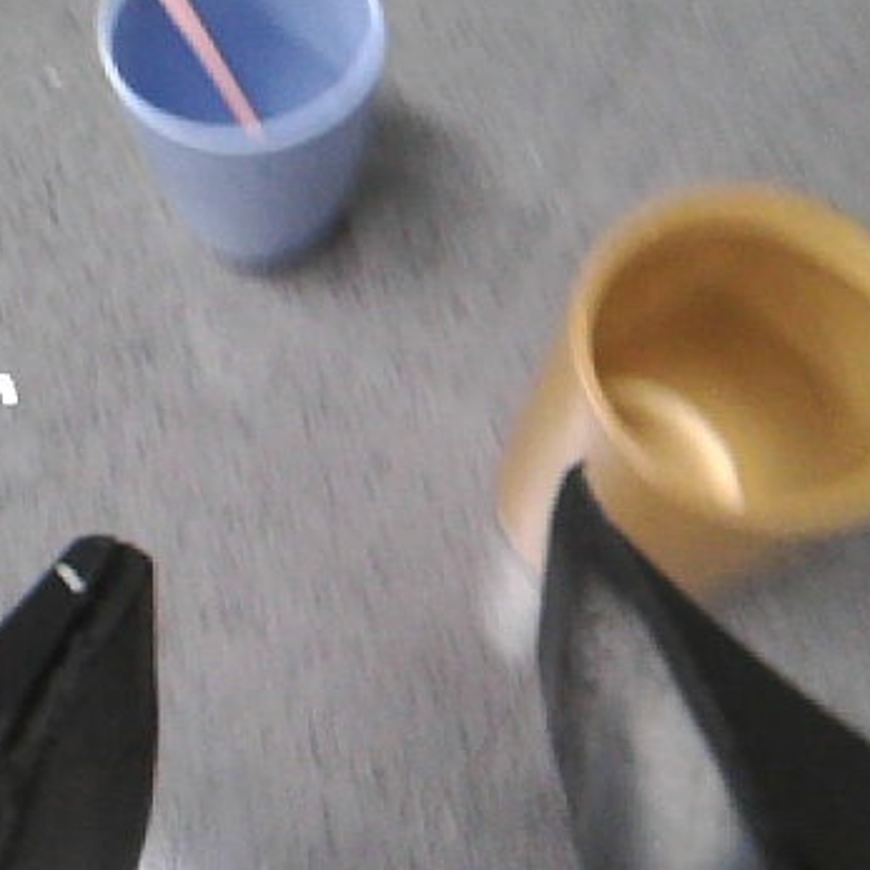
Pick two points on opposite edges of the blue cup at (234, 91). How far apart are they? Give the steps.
Actual span ≈ 7.4 cm
Edge pixels: (138, 136), (381, 23)
Span in the image = √((381 - 138)² + (136 - 23)²) = 268 px
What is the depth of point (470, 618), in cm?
37.6
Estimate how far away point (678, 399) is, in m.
0.385
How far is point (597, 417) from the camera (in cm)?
26.5
